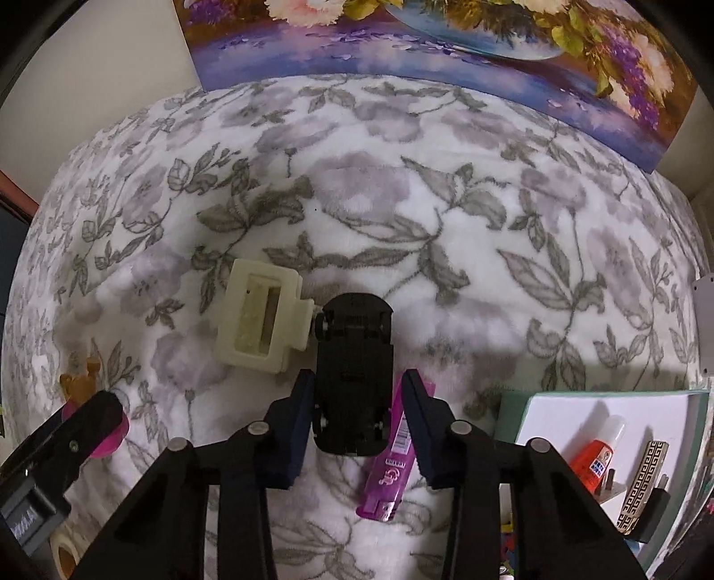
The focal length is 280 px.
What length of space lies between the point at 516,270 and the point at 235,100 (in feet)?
0.986

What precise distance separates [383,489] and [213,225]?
18.2 cm

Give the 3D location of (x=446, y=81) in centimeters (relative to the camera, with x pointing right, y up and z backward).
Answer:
(8.9, 22.0, -19.0)

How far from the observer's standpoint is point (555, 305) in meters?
0.137

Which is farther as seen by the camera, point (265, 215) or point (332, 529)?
point (265, 215)

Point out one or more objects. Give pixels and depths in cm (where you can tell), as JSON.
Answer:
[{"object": "glue tube", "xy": [598, 455]}, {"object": "black toy car", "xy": [355, 370], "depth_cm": 11.5}, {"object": "tape roll", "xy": [63, 553]}, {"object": "patterned case", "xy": [643, 482]}, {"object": "white tray", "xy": [558, 411], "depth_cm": 12.0}, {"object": "pink lighter", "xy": [388, 469], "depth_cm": 11.6}]

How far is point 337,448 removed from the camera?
108mm

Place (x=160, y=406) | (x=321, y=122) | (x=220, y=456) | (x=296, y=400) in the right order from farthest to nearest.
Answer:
(x=321, y=122)
(x=160, y=406)
(x=296, y=400)
(x=220, y=456)

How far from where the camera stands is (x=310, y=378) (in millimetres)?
110

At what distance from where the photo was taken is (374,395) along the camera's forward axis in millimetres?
112

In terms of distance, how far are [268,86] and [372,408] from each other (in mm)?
305

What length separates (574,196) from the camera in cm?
15.4

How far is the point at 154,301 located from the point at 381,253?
0.523ft

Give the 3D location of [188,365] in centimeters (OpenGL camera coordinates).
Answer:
(-10.3, -3.6, -14.4)

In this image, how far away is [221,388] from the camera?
14.0 cm

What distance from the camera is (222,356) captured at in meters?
0.117

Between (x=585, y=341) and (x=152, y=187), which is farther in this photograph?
(x=152, y=187)

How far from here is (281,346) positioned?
0.122 m
